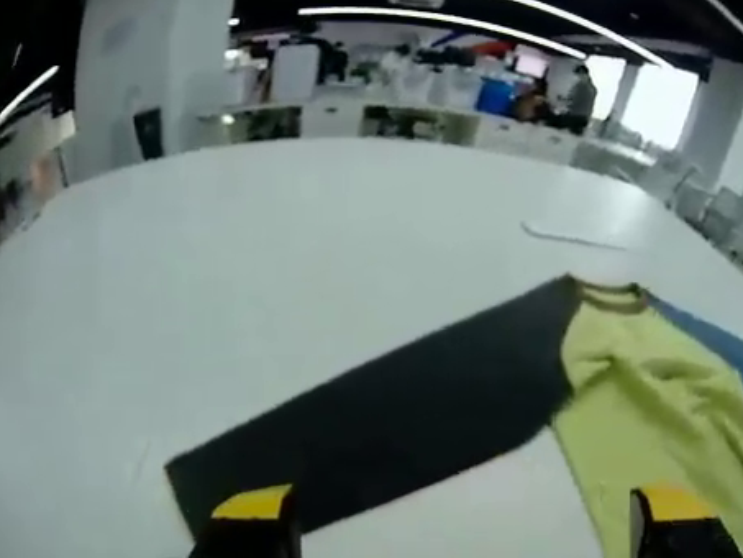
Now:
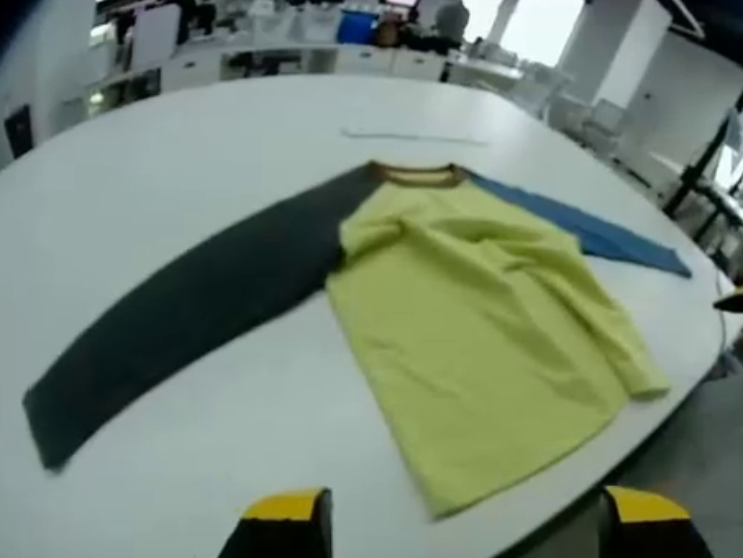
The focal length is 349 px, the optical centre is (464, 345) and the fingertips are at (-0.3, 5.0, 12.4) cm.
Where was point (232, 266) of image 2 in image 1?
[454, 383]
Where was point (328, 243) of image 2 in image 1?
[551, 374]
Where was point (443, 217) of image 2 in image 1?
[646, 356]
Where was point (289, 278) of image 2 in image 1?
[519, 411]
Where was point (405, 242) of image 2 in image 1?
[614, 377]
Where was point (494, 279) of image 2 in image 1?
[684, 422]
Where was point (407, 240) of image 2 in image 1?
[615, 376]
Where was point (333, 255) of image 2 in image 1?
[558, 389]
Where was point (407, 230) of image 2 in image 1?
[616, 366]
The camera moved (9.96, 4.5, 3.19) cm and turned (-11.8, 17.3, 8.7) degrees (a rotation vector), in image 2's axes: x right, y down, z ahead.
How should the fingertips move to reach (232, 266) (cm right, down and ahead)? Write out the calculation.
In image 1: (454, 383)
Lens distortion: too large to triangulate
Estimated depth ~ 23.5 cm
Right of the camera ~ -19.0 cm
Down from the camera ~ -6.5 cm
From the fingertips = (right, down, depth) - fingertips = (-19.0, -6.5, 23.5) - (-0.3, 5.0, 12.4) = (-18.7, -11.5, 11.1) cm
Between the fingers? no
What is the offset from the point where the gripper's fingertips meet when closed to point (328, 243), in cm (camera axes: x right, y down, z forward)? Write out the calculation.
In image 1: (551, 374)
Lens distortion: too large to triangulate
Estimated depth ~ 27.3 cm
Right of the camera ~ -11.5 cm
Down from the camera ~ -8.7 cm
From the fingertips = (right, down, depth) - fingertips = (-11.5, -8.7, 27.3) - (-0.3, 5.0, 12.4) = (-11.2, -13.7, 14.9) cm
Between the fingers? no
